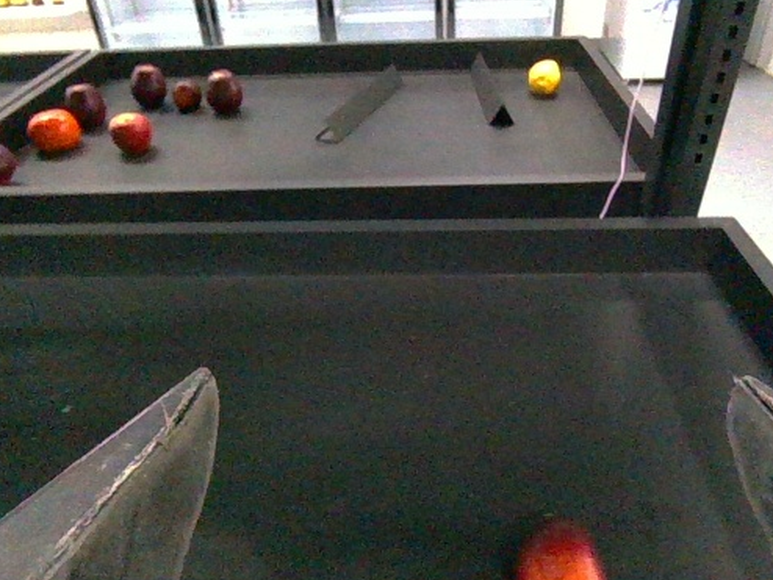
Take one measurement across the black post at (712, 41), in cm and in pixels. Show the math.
Actual size ≈ 7.6 cm
Opposite edges: (674, 30), (742, 50)
Apparent size = √((742 - 674)² + (50 - 30)²) = 71 px
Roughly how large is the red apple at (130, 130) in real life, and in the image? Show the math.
Actual size ≈ 7.4 cm
Opposite edges: (130, 113), (130, 155)
Apparent size = 155 - 113 = 42 px
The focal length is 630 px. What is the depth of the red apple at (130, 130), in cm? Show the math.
Distance from the camera = focal length × actual size / apparent size = 630 × 7.4 / 42 = 111.0 cm
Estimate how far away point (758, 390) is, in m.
0.094
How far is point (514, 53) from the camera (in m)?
1.466
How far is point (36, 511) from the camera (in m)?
0.066
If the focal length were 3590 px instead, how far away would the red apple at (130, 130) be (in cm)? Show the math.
Distance from the camera = focal length × actual size / apparent size = 3590 × 7.4 / 42 = 632.5 cm
